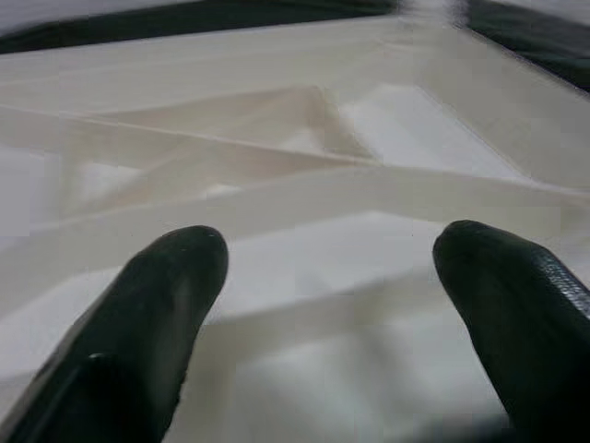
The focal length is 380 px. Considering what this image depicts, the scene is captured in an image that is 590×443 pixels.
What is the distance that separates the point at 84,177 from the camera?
0.685ft

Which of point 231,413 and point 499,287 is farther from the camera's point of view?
point 231,413

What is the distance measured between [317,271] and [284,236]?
0.027 meters

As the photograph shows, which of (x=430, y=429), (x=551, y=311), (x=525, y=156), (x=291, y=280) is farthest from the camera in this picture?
(x=525, y=156)

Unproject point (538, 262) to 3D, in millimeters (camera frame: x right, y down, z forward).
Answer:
(45, 8, 68)

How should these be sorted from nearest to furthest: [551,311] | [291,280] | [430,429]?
[551,311] < [430,429] < [291,280]

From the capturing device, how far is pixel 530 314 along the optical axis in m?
0.064

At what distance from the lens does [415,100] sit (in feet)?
0.939

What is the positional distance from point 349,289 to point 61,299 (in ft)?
0.400

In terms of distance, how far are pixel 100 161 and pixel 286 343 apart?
6.44 inches

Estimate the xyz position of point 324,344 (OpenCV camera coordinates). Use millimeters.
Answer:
(11, 49, 146)

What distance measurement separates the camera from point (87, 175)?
21.0 cm

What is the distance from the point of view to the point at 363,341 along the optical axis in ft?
0.481

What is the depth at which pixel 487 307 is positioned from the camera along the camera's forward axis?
0.251ft

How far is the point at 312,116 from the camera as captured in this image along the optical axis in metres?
0.258

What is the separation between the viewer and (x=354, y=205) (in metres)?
0.199

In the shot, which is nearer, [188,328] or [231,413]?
[188,328]

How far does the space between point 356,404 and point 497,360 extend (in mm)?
71

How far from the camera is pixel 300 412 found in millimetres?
129

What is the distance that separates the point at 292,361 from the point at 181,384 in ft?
0.250

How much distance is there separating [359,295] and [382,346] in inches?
0.91

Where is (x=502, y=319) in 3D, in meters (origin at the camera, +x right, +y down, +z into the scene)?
(0.040, 0.019, 0.071)

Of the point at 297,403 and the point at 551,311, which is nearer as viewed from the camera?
the point at 551,311
